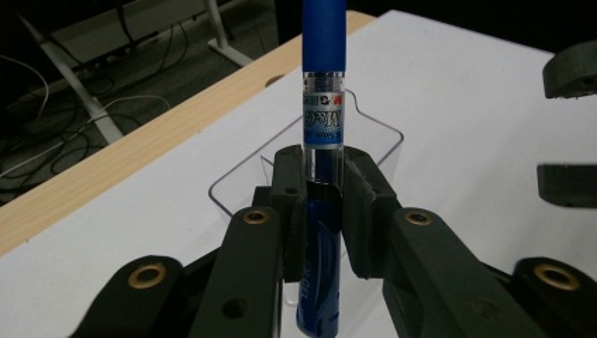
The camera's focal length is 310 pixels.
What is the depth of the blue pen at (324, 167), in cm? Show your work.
Actual size ≈ 1.1 cm
Opposite edges: (306, 167), (341, 168)
Apparent size = √((341 - 306)² + (168 - 167)²) = 35 px
Depth = focal length × actual size / apparent size = 310 × 1.1 / 35 = 9.7 cm
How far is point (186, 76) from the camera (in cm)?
161.3
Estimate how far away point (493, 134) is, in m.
0.32
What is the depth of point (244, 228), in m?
0.07
